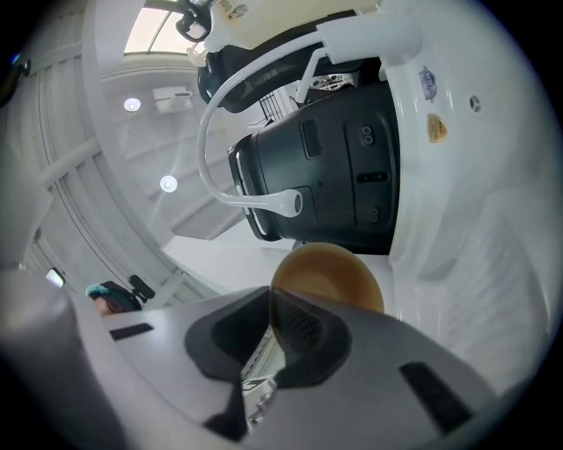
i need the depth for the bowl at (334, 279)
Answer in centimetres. 13.7 centimetres
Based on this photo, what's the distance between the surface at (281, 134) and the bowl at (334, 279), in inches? 18.1 inches
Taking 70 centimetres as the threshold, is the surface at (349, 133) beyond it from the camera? No
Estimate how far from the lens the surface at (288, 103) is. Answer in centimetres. 414.9 centimetres
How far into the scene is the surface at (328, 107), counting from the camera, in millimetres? 299 millimetres
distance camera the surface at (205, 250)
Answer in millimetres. 788 millimetres
